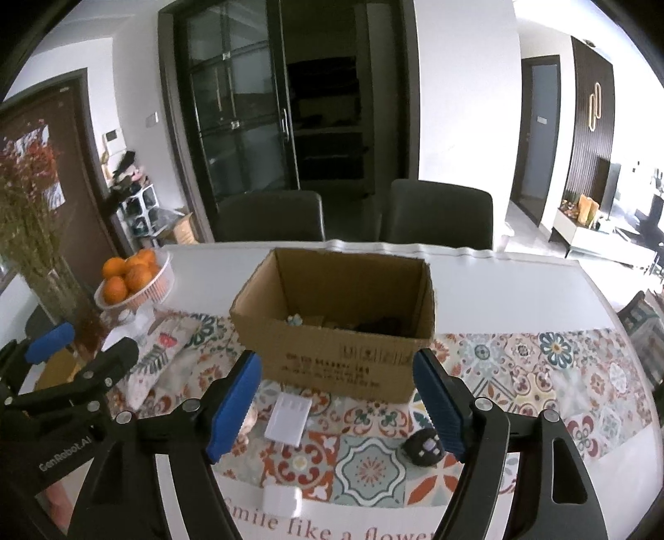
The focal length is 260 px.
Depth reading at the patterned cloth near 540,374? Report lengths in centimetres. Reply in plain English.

Somewhere near 32.4 cm.

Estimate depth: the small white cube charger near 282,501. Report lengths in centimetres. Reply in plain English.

Roughly 21.3 cm.

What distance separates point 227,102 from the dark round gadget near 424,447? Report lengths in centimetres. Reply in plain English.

Approximately 183.8 cm.

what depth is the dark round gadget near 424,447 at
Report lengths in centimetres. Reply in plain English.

Approximately 25.7 cm.

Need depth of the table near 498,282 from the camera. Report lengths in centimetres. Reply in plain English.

Estimated at 51.7 cm.

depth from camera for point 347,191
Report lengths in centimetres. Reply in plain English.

Its depth is about 286.3 cm.

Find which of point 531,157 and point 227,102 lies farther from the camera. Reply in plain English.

Point 531,157, it's more distant.

